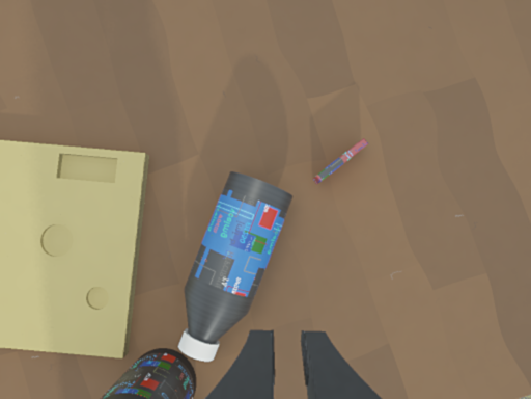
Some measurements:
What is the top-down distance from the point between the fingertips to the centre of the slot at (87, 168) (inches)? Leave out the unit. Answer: 7.2
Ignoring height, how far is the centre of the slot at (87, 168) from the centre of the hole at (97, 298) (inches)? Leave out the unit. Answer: 4.4
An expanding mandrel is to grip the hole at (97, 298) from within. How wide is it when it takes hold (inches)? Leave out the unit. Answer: 0.8
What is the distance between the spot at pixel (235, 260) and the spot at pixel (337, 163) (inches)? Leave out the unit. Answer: 4.6
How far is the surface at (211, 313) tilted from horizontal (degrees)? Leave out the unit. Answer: 28
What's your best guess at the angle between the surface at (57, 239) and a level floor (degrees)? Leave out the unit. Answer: 0
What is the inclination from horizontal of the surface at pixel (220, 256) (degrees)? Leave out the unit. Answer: 17
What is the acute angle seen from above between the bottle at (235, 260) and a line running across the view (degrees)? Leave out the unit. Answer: 69
